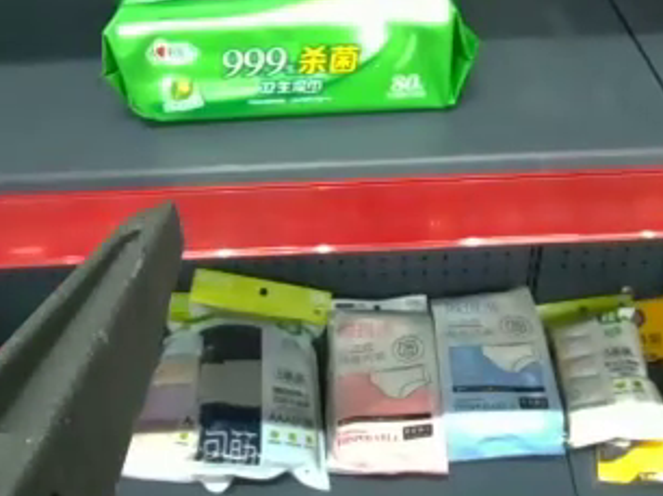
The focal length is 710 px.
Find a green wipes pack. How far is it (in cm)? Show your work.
Pixel: (289, 29)
Endpoints: (103, 35), (460, 16)
Apparent span = √((460 - 103)² + (35 - 16)²) = 358 px
Real span ≈ 18.8 cm
Distance = focal length × real span / apparent span = 710 × 18.8 / 358 = 37.3 cm
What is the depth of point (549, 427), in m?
0.710
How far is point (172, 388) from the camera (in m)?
0.744
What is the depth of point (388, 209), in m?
0.374
